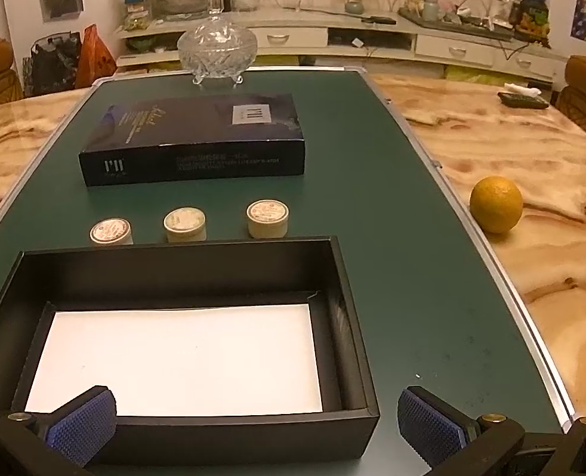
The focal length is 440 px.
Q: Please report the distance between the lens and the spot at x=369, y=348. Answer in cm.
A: 34.3
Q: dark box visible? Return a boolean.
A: True
